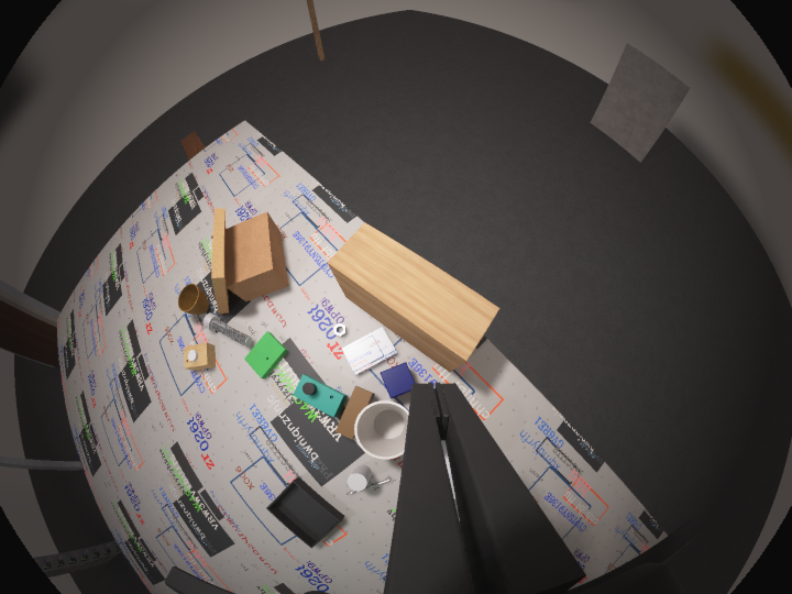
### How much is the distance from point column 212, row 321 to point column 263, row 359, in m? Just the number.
0.134

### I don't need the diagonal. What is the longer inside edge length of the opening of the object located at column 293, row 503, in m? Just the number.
0.094

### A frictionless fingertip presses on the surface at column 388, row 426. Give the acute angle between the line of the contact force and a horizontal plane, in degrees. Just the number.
90

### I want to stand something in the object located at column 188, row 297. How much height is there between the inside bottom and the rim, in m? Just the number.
0.042

